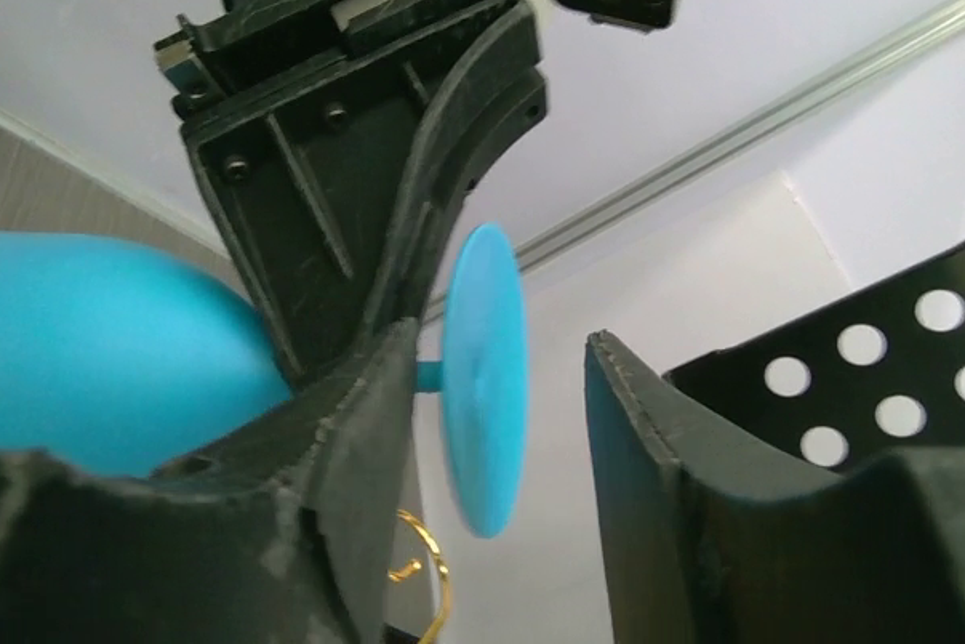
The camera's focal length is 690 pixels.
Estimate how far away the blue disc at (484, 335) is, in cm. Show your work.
Actual size ≈ 7.1 cm
Edges: (484, 225), (484, 535)
Size in pixels = 535 - 225 = 310 px
Depth = focal length · actual size / size in pixels = 690 · 7.1 / 310 = 15.8 cm
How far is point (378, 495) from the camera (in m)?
0.114
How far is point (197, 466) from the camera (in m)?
0.076
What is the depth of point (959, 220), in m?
0.756
